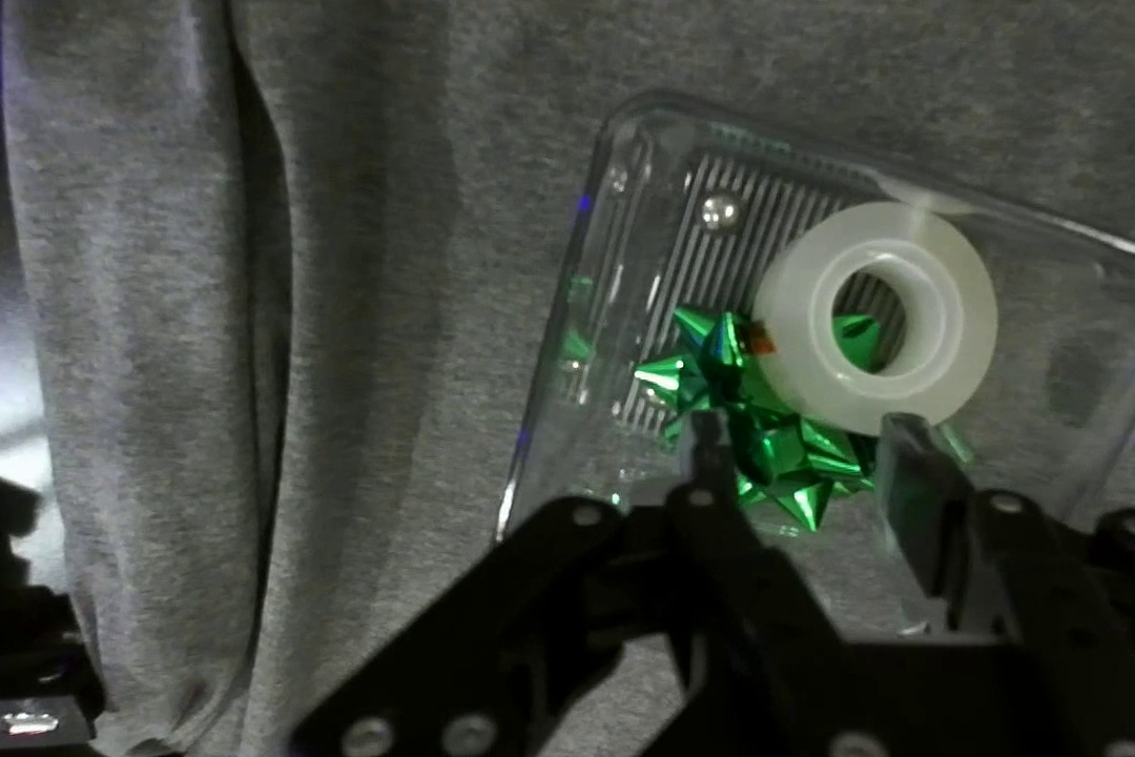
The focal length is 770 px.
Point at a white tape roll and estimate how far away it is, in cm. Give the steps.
Position in the image: (951, 336)
Endpoints: (840, 427), (920, 187)
Span in the image = sqrt((920 - 840)^2 + (427 - 187)^2) = 253 px
Physical span ≈ 6.4 cm
Depth = focal length * physical span / span in the image = 770 * 6.4 / 253 = 19.5 cm
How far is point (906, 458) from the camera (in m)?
0.16
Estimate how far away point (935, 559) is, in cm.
14.2
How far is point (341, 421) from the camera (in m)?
0.22
